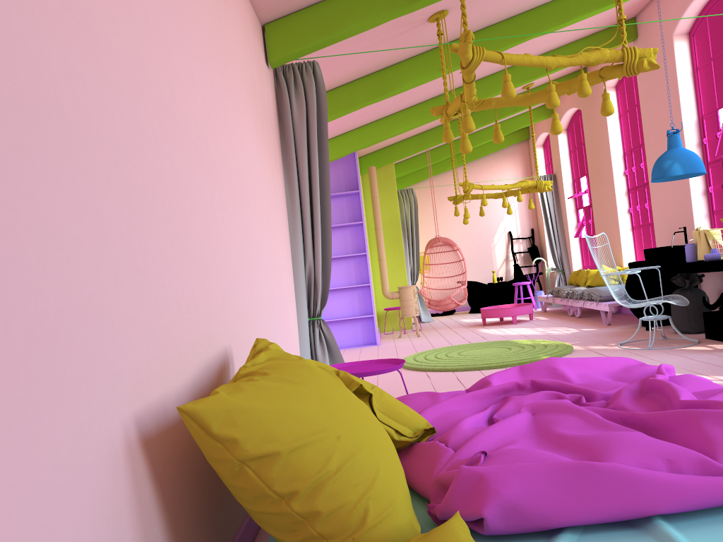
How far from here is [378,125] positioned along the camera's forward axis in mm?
8573

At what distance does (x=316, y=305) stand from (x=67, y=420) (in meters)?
3.63

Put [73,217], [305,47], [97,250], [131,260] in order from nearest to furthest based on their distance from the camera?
1. [73,217]
2. [97,250]
3. [131,260]
4. [305,47]

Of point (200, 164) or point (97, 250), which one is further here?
point (200, 164)

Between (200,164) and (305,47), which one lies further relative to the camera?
(305,47)

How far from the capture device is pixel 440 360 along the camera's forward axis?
264 inches

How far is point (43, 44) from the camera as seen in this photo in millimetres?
1314

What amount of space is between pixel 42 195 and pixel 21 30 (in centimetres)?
33

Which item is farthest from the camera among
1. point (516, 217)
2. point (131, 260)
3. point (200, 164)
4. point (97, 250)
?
point (516, 217)

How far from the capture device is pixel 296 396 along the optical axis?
5.80 ft

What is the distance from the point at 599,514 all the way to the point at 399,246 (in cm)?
988

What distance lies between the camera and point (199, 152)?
96.6 inches

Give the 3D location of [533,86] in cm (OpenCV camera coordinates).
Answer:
(285, -318, 1038)

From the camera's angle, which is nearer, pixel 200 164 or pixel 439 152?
pixel 200 164

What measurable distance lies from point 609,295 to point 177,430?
8.04m

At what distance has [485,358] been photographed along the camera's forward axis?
21.4 feet

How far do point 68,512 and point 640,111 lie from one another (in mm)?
9633

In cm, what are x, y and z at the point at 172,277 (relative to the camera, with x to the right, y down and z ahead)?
(-59, 0, 197)

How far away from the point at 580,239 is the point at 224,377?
11161 mm

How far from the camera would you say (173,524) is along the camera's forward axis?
1736 mm

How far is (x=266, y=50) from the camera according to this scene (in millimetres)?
4673

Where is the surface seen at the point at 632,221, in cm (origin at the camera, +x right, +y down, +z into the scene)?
(426, -88, 982)

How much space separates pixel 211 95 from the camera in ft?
9.06
